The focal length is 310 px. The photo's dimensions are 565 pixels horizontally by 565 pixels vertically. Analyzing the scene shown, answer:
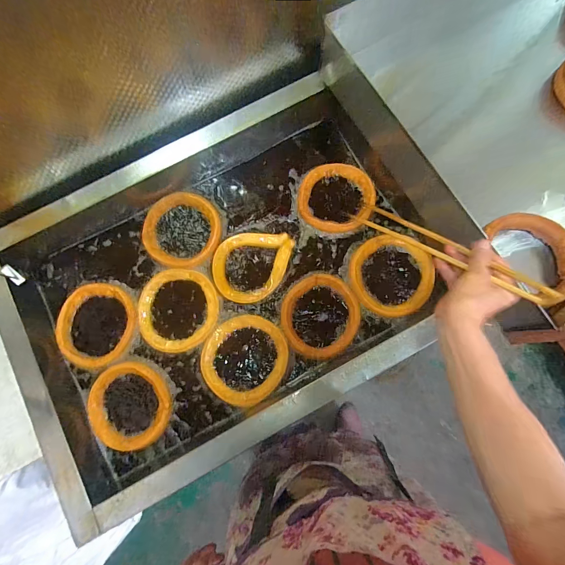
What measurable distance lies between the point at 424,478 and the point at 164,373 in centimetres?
96.9

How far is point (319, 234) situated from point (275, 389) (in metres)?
0.33

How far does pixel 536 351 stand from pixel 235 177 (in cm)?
130.0

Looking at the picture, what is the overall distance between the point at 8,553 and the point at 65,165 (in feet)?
2.83

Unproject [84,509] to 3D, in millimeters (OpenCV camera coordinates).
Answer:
(-313, 360, 468)

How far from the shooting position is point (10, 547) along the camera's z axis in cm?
65.4

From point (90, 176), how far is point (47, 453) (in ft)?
1.65

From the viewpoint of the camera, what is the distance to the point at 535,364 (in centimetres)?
121.2

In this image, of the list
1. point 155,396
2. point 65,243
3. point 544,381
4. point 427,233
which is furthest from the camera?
point 544,381

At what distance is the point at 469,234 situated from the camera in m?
0.46

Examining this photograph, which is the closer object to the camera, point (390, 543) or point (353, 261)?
point (390, 543)

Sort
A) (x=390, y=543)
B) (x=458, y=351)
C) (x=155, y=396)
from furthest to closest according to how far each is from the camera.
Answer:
1. (x=155, y=396)
2. (x=458, y=351)
3. (x=390, y=543)

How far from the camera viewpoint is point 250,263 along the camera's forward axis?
2.123 ft

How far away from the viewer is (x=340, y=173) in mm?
695

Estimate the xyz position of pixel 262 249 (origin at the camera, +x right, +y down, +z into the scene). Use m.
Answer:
(-0.044, -0.069, 0.657)

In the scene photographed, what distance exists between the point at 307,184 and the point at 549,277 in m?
0.48

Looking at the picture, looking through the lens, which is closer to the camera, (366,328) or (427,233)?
(427,233)

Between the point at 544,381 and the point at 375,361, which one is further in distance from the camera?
the point at 544,381

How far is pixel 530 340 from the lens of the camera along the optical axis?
3.843 feet

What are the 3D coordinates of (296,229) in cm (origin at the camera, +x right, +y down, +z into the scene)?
(3.0, -11.3, 66.7)

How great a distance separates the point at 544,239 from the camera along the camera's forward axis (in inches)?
20.89

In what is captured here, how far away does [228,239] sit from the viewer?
65.8 centimetres

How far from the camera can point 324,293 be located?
62.8 centimetres
